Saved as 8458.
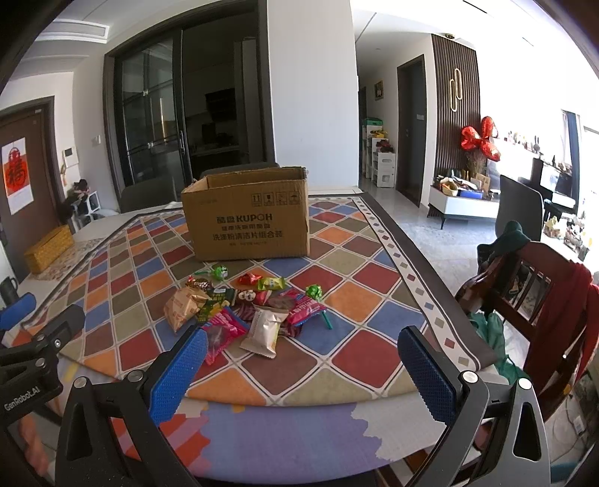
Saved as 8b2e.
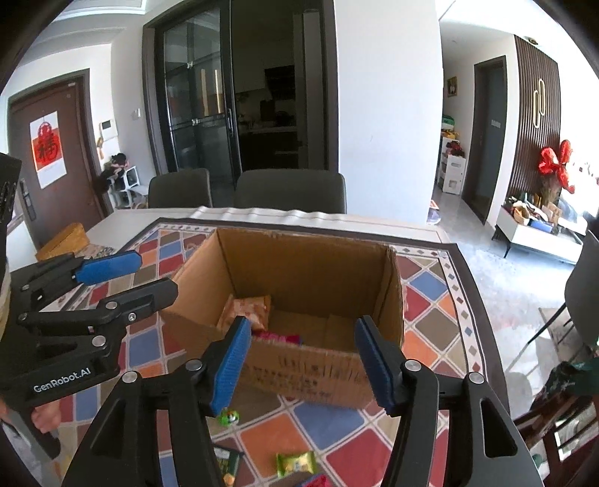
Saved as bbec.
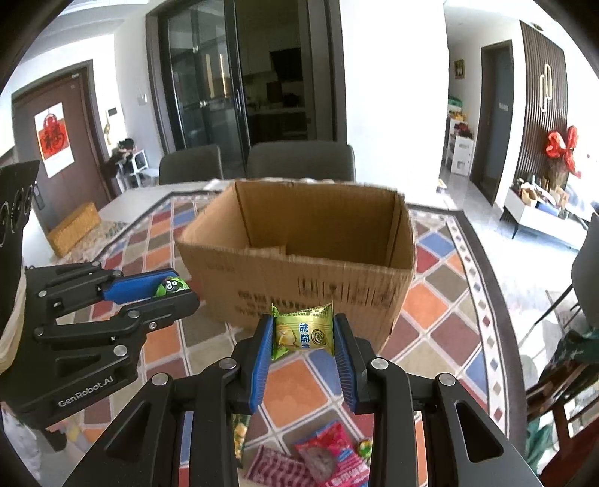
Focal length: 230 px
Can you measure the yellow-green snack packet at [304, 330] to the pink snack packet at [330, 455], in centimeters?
16.0 centimeters
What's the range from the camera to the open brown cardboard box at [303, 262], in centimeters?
17.5 centimeters or so.
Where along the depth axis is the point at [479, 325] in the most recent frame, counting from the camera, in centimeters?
I'd say 25.9 centimeters.
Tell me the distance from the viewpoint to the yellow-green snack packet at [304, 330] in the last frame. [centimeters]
The depth is 11.0 centimeters.
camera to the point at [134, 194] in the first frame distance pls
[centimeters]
About 93.9 centimeters from the camera.
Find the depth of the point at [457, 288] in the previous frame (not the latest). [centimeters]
It's 38.6 centimeters away.
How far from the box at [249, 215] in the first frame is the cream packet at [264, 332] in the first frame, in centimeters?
Estimated: 20.9 centimeters.
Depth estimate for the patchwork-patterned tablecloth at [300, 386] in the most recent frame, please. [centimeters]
Its depth is about 23.5 centimeters.
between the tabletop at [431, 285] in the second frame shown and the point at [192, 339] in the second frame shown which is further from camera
The tabletop at [431, 285] in the second frame shown is further.
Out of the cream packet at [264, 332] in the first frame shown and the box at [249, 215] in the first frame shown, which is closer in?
The cream packet is in front.
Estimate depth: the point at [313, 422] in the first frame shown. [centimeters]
It's about 18.1 centimeters away.
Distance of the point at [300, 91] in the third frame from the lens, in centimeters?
Around 278.0 centimeters.
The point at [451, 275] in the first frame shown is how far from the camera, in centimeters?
The camera is 148.8 centimeters from the point at [451, 275] in the first frame shown.
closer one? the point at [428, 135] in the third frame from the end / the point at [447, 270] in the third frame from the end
That would be the point at [447, 270] in the third frame from the end.
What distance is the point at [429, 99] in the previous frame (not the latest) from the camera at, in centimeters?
Approximately 89.2 centimeters.
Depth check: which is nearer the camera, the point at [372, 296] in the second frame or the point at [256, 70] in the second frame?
The point at [372, 296] in the second frame is the nearer one.
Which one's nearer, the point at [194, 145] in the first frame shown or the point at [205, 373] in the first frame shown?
The nearer one is the point at [205, 373] in the first frame shown.
